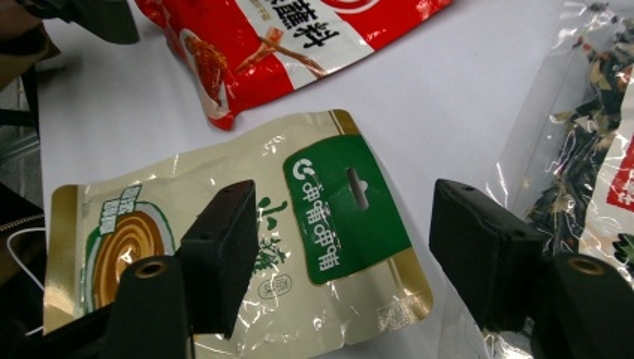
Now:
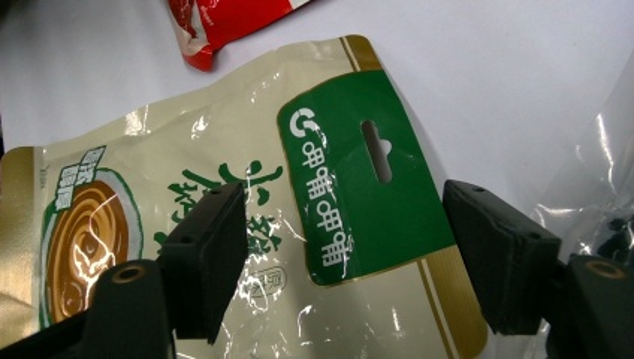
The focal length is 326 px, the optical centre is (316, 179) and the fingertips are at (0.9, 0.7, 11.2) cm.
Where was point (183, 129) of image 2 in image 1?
[207, 173]
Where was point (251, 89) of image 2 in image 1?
[262, 145]
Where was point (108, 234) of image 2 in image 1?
[148, 251]
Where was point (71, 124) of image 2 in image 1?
[106, 169]
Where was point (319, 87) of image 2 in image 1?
[314, 144]
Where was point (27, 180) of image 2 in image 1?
[71, 211]
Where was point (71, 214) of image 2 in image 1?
[114, 237]
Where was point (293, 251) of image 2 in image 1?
[296, 262]
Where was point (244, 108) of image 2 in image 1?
[256, 159]
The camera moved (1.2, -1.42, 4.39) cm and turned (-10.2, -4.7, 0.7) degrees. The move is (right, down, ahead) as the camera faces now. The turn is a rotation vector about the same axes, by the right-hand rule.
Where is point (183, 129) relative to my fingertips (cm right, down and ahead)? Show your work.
Same point in image 1: (207, 173)
Lens distortion: small
Corrected for the turn = (207, 173) rotated by (10.2, 4.7, -0.7) degrees = (234, 116)
Parallax in x = 234 - 183 = 51 px
Pixels from centre = 234 - 316 = -82 px
Depth = (focal length · move right - pixels from centre · move ahead) / parallax = (326 · 1.2 - (-82) · 4.39) / 51 = (391.2 - (-359.98)) / 51 = 751.18 / 51 = 14.7 cm
Right of the camera = (x - centre x) · depth / focal length = (183 - 316) · 14.7 / 326 = -6.0 cm
Down from the camera = (y - centre y) · depth / focal length = (129 - 179) · 14.7 / 326 = -2.3 cm
From the fingertips = (right, down, depth) - fingertips = (-6.0, -2.3, 14.7) - (0.9, 0.7, 11.2) = (-6.9, -3.0, 3.5) cm
If I closed now, would that point be between the fingertips? no
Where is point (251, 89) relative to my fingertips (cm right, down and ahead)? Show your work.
Same point in image 1: (262, 145)
Lens distortion: small
Corrected for the turn = (262, 145) rotated by (10.2, 4.7, -0.7) degrees = (287, 86)
Parallax in x = 287 - 251 = 36 px
Pixels from centre = 287 - 316 = -29 px
Depth = (focal length · move right - pixels from centre · move ahead) / parallax = (326 · 1.2 - (-29) · 4.39) / 36 = (391.2 - (-127.31)) / 36 = 518.51 / 36 = 14.4 cm
Right of the camera = (x - centre x) · depth / focal length = (251 - 316) · 14.4 / 326 = -2.9 cm
Down from the camera = (y - centre y) · depth / focal length = (89 - 179) · 14.4 / 326 = -4.0 cm
From the fingertips = (right, down, depth) - fingertips = (-2.9, -4.0, 14.4) - (0.9, 0.7, 11.2) = (-3.8, -4.7, 3.2) cm
If I closed now, would that point be between the fingertips? no
